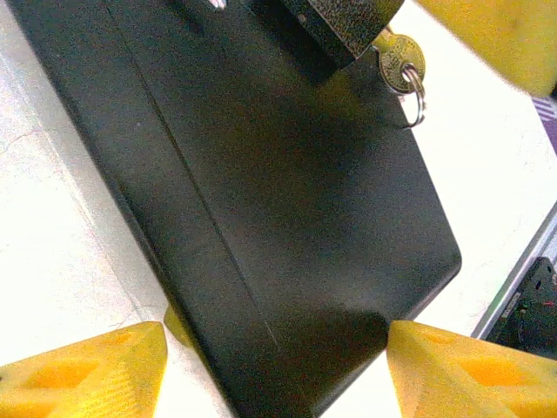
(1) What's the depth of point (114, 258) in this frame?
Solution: 22.1 centimetres.
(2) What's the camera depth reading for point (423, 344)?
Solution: The depth is 7.4 centimetres.
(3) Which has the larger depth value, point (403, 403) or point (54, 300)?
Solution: point (54, 300)
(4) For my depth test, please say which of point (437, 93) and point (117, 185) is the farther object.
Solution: I think point (437, 93).
